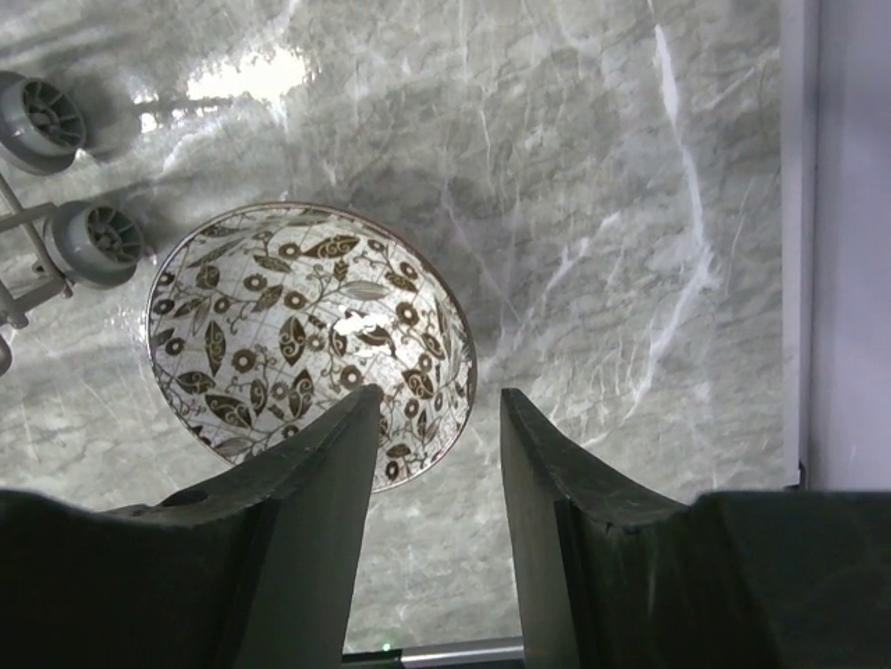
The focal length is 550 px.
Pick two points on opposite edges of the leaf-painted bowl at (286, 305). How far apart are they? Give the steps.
Real span ≈ 11.5 cm
Opposite edges: (148, 310), (475, 371)
Apparent span = sqrt((475 - 148)^2 + (371 - 310)^2) = 333 px
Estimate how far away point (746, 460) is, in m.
0.267
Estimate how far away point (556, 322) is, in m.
0.241
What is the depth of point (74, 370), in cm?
27.1
